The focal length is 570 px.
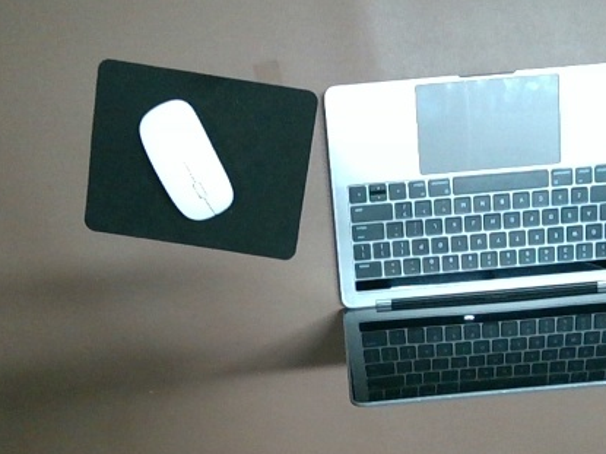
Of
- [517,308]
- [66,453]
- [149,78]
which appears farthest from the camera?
[66,453]

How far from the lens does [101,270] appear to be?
22.09 inches

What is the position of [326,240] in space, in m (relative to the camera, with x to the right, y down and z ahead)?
(0.023, 0.013, 0.550)

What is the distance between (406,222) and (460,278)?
77mm

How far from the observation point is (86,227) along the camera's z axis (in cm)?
55.7

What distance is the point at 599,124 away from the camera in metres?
0.524

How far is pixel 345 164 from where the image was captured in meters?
0.536

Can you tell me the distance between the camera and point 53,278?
564 mm

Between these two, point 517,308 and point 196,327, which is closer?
point 517,308

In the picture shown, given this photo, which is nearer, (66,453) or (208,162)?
(208,162)

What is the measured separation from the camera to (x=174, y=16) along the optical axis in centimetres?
53.3

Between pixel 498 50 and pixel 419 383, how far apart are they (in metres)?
0.326

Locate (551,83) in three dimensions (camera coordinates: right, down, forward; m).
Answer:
(0.231, -0.133, 0.522)

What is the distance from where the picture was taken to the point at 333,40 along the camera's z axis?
1.739 ft

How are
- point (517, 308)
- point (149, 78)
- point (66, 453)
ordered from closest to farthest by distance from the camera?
point (517, 308), point (149, 78), point (66, 453)

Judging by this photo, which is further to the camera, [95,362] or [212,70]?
[95,362]

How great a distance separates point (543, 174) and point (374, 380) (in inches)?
10.99

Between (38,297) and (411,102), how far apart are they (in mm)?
408

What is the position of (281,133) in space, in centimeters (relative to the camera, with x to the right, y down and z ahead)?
(-2.0, -8.7, 54.0)

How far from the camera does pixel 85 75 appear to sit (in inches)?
21.32

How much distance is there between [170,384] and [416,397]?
30.8 centimetres

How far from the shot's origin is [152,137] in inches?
20.58

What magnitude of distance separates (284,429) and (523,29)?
453 millimetres
